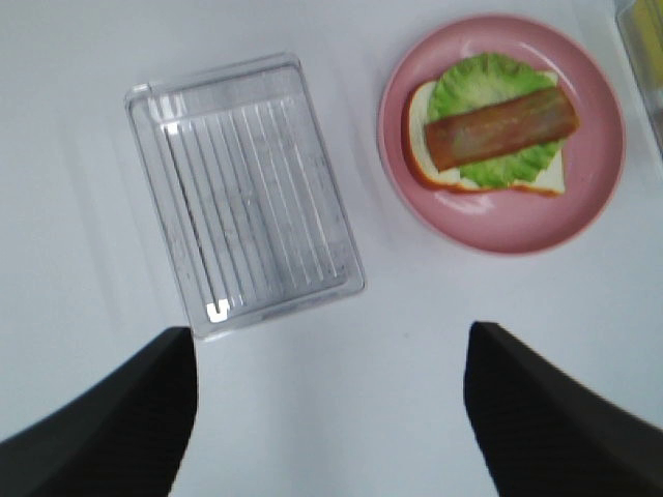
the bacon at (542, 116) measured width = 1.6 in
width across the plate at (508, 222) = 8.1 in
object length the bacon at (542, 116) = 4.8 in
